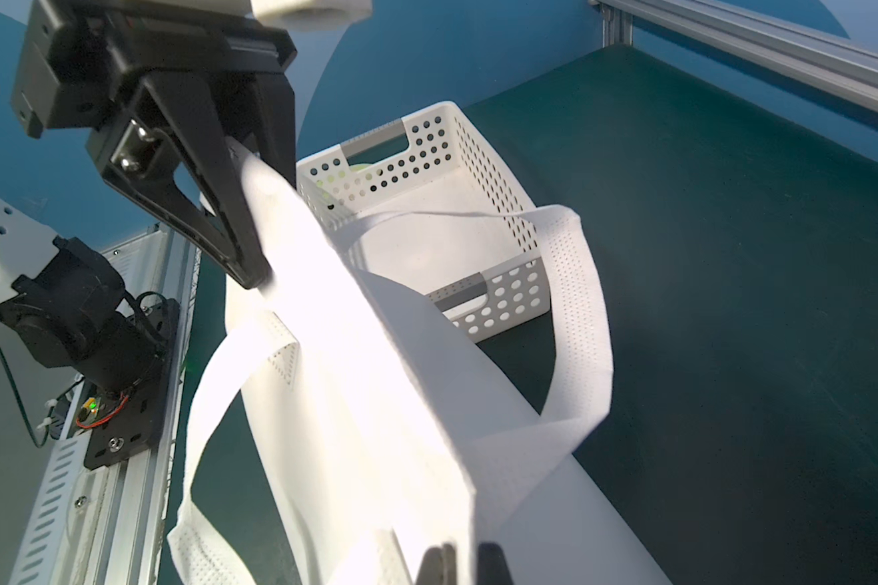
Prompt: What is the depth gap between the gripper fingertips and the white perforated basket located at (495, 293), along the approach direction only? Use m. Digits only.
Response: 0.272

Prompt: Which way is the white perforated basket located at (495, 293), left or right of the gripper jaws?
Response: right

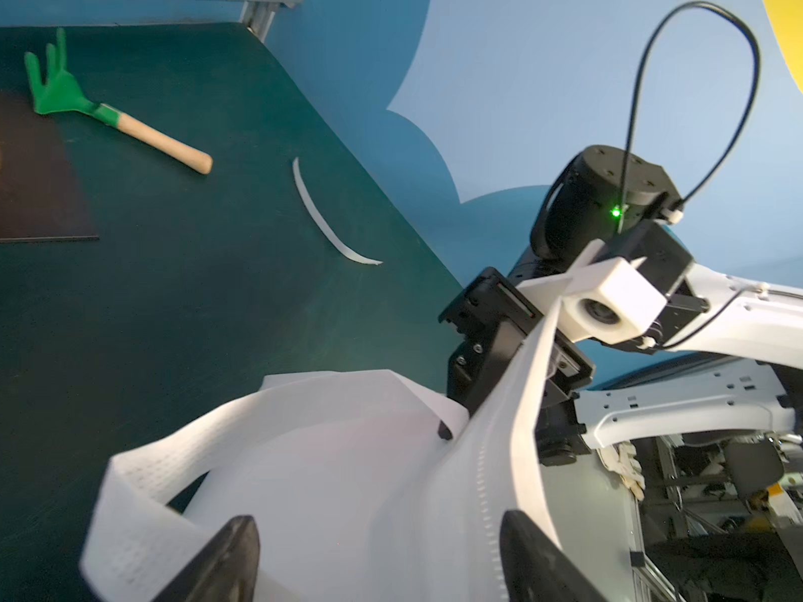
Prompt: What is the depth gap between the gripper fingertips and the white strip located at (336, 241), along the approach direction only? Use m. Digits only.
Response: 0.421

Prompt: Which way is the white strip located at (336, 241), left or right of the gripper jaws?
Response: left

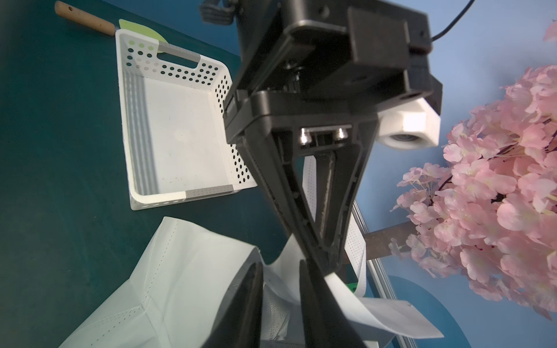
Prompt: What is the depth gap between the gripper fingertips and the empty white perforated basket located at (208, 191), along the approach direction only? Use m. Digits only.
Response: 0.207

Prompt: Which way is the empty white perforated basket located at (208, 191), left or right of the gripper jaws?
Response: left

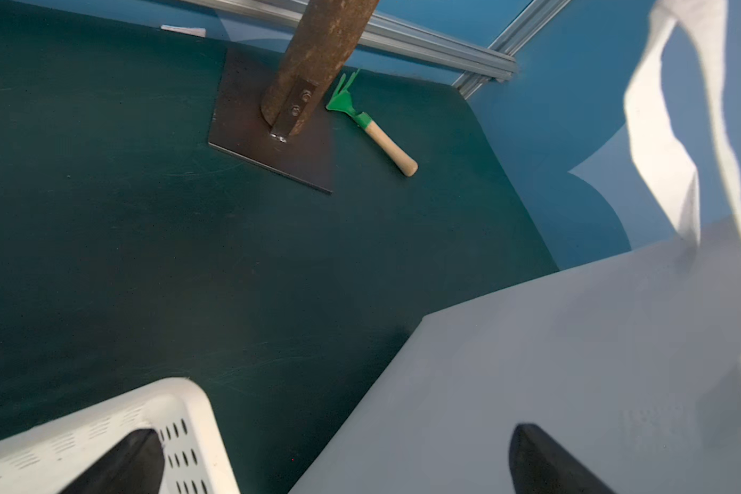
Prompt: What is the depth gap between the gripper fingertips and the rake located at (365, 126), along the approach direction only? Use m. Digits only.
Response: 0.415

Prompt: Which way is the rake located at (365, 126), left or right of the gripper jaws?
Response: right

